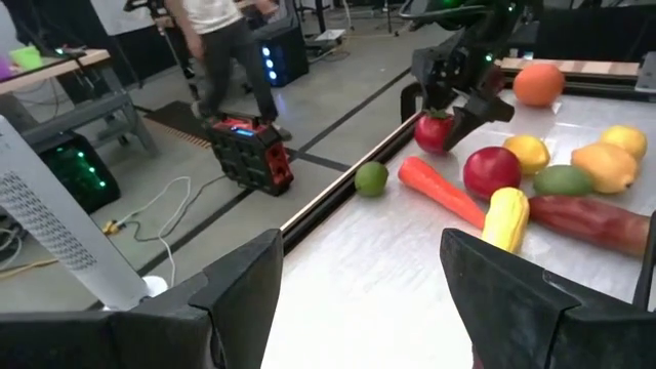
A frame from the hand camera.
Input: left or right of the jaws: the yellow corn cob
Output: right
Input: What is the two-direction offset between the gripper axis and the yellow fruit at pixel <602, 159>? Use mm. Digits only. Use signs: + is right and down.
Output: +311, +46
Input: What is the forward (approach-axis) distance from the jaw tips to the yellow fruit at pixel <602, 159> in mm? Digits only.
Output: 284
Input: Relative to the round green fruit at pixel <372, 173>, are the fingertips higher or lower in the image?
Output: lower
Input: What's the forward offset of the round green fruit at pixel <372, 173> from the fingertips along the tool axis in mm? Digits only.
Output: 352
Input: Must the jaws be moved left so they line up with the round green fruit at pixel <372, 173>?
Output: no
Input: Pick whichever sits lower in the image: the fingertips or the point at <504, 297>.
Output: the point at <504, 297>
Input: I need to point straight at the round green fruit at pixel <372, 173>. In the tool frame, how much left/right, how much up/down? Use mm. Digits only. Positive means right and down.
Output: +47, +86
